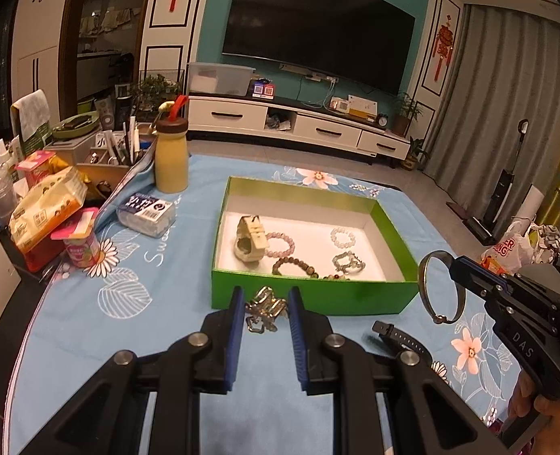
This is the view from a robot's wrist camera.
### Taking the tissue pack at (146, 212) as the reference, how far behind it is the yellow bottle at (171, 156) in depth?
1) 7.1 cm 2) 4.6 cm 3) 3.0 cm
1)

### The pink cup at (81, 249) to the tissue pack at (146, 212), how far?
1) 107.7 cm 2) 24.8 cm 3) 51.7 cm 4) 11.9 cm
4)

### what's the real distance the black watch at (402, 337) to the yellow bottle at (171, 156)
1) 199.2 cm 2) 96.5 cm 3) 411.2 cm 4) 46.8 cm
4)

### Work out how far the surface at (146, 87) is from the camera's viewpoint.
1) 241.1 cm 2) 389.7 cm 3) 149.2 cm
3)

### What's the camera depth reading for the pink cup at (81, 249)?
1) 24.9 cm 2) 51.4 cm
1)

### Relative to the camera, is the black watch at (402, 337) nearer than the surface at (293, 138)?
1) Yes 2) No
1)

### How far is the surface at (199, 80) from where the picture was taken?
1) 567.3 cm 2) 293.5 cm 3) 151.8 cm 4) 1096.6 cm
3)

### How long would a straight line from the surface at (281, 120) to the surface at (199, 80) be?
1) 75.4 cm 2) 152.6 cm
1)

